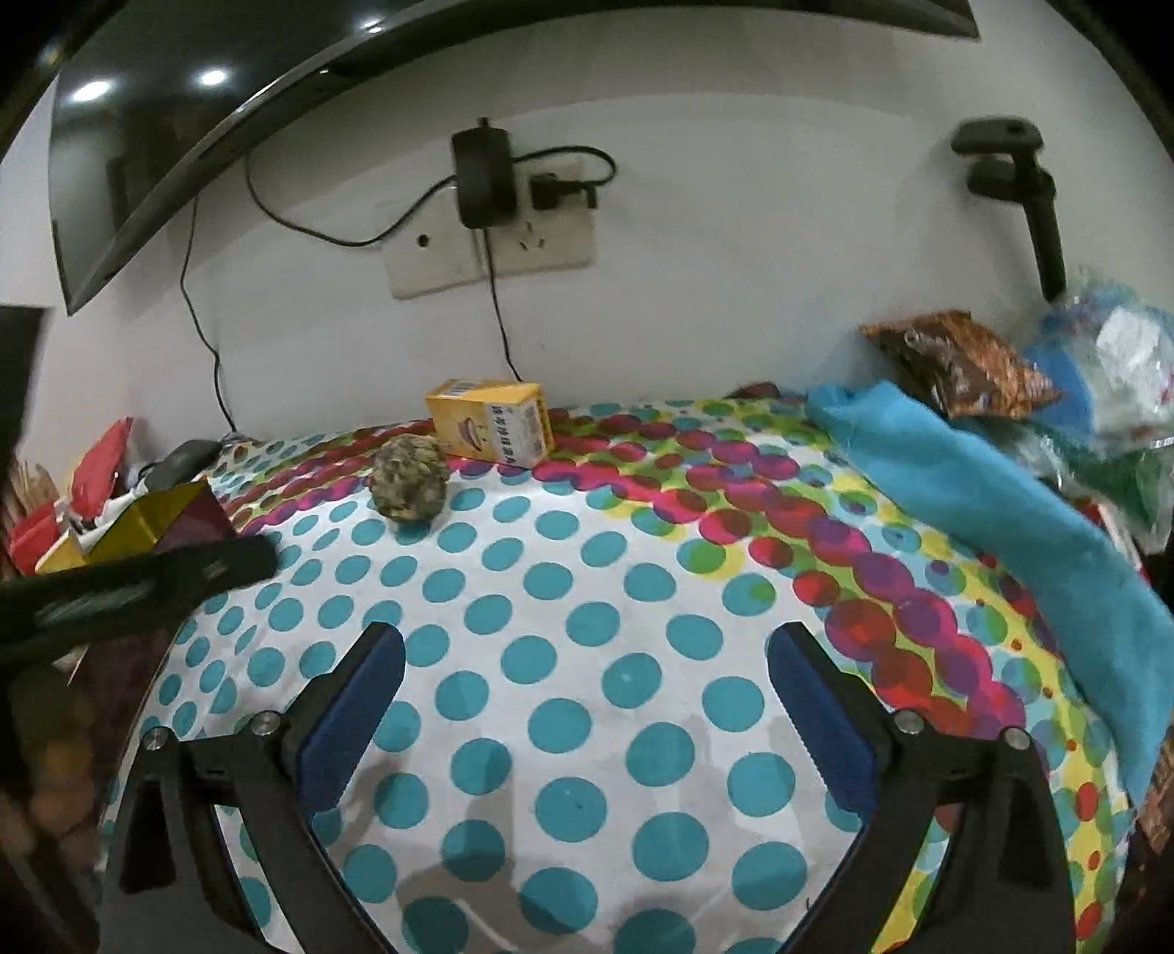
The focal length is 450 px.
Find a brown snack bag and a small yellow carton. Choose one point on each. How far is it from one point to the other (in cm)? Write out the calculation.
Brown snack bag: at (962, 363), depth: about 20.4 cm
Small yellow carton: at (490, 428), depth: about 29.7 cm
Difference across the image: about 30.7 cm
Depth difference = 29.7 - 20.4 = 9.3 cm
Distance = sqrt(difference across the image^2 + depth difference^2) = sqrt(30.7^2 + 9.3^2) = 32.1 cm
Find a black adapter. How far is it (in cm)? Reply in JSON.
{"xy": [481, 180], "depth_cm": 22.9}
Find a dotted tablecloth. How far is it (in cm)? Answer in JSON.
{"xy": [588, 624], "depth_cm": 19.5}
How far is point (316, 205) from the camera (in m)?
0.282
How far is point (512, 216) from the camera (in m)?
0.264
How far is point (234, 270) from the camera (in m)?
0.319
